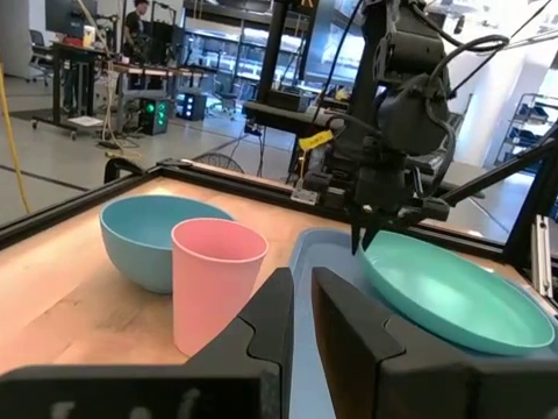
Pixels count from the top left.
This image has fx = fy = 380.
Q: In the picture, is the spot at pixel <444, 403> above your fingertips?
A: No.
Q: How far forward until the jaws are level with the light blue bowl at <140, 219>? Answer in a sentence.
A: Along the tool axis, the light blue bowl at <140, 219> sits beyond the tool tip by 0.333 m.
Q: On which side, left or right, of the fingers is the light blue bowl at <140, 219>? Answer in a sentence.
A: Measured against the claw, the light blue bowl at <140, 219> lies left.
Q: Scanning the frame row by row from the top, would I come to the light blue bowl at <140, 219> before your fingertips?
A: Yes.
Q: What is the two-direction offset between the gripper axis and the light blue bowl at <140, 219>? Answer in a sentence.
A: Aligning the claw with the light blue bowl at <140, 219> in the tool frame takes 0.162 m left and 0.108 m down.
